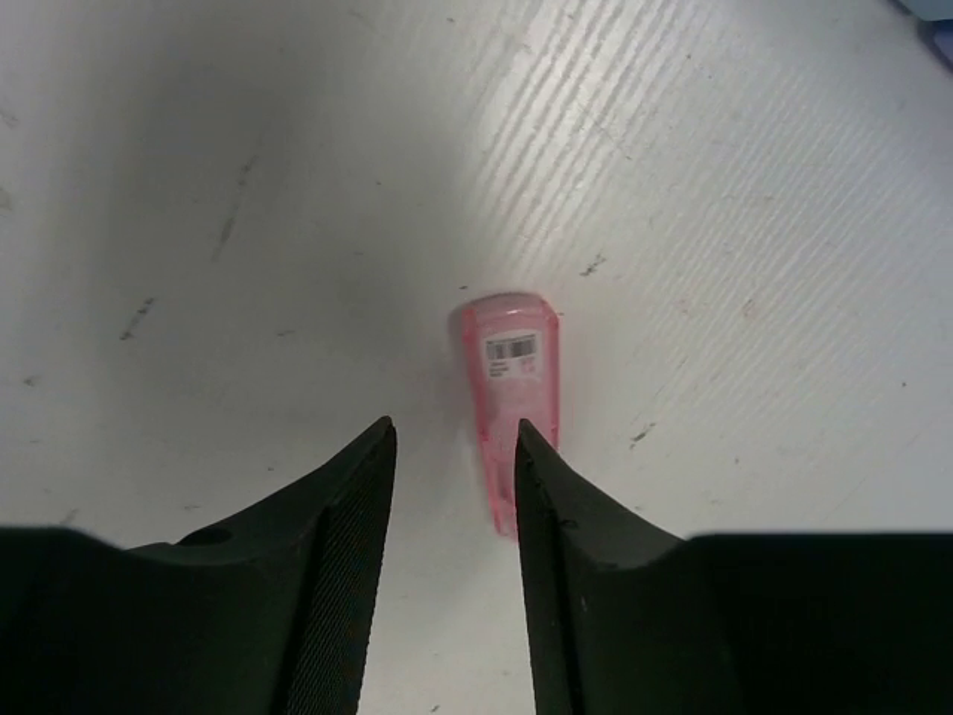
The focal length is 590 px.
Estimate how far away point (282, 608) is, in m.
0.065
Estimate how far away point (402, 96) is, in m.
0.139
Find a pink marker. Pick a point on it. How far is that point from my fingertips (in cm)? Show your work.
Where the fingertips would meet: at (452, 431), depth ≈ 14.9 cm
Pink marker: at (511, 328), depth ≈ 15.6 cm
Ahead = object depth - fingertip depth = 15.6 - 14.9 = 0.7 cm
Right of the fingertips ≈ 1.6 cm
Down from the fingertips ≈ -2.7 cm
Straight-line distance = √(ahead² + right² + down²) = √(0.7² + 1.6² + (-2.7)²) = 3.2 cm
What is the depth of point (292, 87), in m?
0.136
